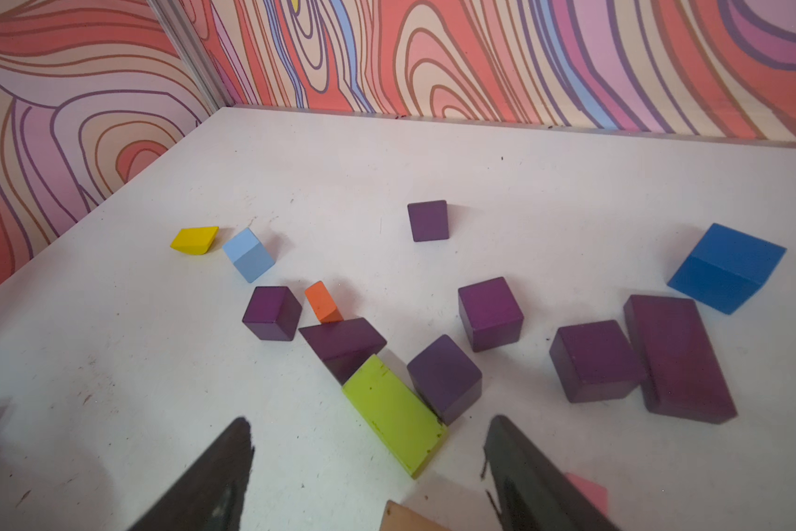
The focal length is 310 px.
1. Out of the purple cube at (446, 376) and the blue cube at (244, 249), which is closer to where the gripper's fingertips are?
The purple cube.
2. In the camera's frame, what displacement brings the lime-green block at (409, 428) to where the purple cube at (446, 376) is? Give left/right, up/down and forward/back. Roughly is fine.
2 cm right / 3 cm up / 0 cm back.
